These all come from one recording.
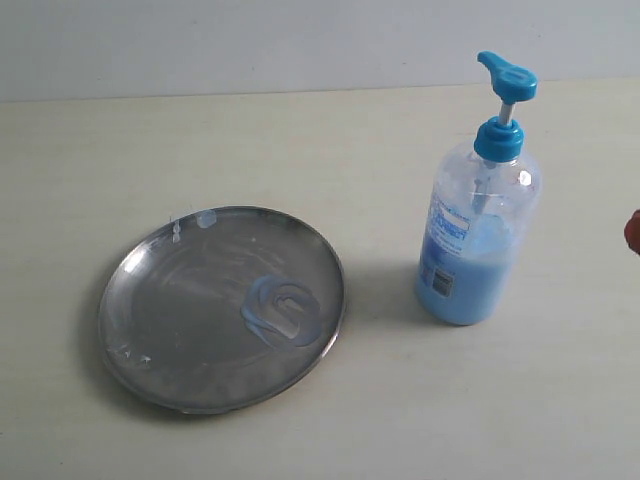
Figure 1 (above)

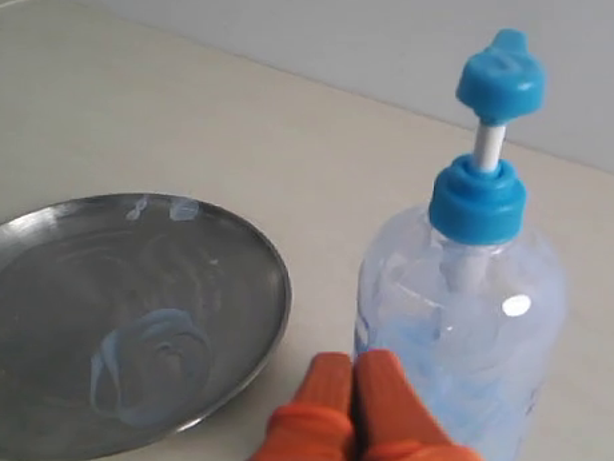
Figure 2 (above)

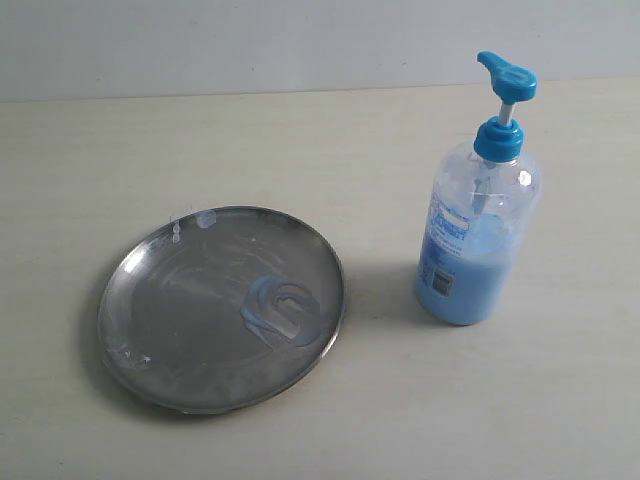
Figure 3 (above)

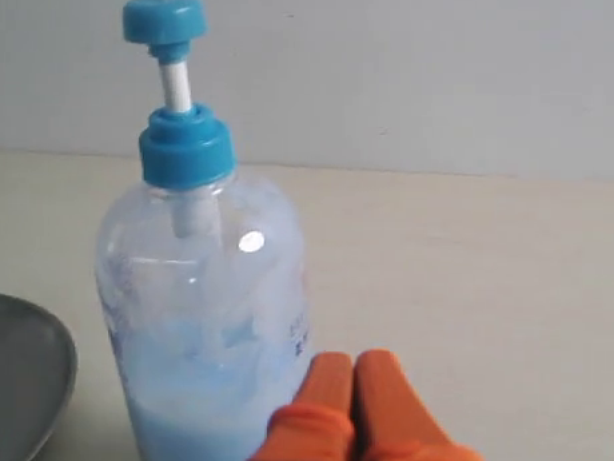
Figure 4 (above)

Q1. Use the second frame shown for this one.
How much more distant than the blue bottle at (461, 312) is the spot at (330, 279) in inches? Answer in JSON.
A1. {"result_in": 10.9}

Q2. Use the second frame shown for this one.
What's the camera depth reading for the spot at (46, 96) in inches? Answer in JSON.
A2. {"result_in": 30.0}

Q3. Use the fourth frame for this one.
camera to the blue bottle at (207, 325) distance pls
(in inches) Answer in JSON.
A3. {"result_in": 10.3}

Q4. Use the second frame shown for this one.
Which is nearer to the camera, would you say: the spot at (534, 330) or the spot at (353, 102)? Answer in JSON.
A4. {"result": "spot at (534, 330)"}

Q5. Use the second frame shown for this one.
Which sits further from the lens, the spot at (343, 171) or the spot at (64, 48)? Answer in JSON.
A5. {"result": "spot at (64, 48)"}

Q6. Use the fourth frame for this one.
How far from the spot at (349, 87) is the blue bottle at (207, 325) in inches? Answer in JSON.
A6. {"result_in": 18.4}

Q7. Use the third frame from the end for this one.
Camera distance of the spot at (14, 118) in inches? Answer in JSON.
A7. {"result_in": 28.3}

